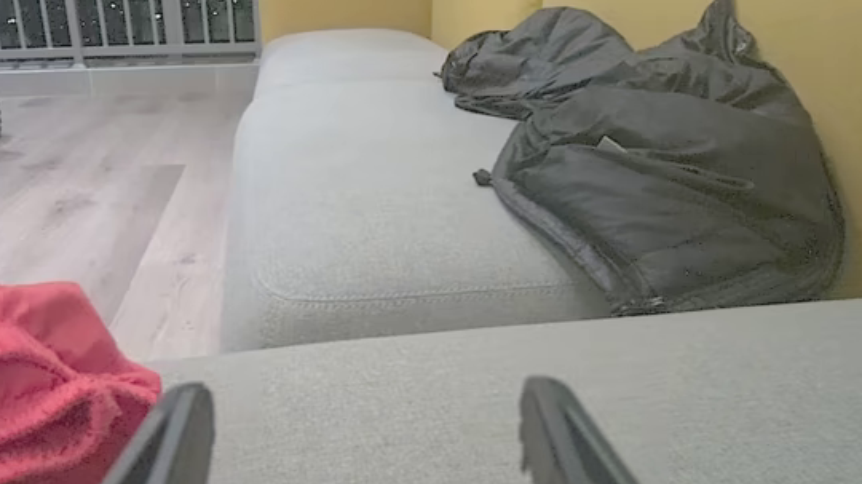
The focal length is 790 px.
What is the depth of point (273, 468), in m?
0.369
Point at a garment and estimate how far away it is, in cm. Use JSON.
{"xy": [661, 173], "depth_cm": 68.8}
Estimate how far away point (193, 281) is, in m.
1.593
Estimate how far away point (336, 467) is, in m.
0.365
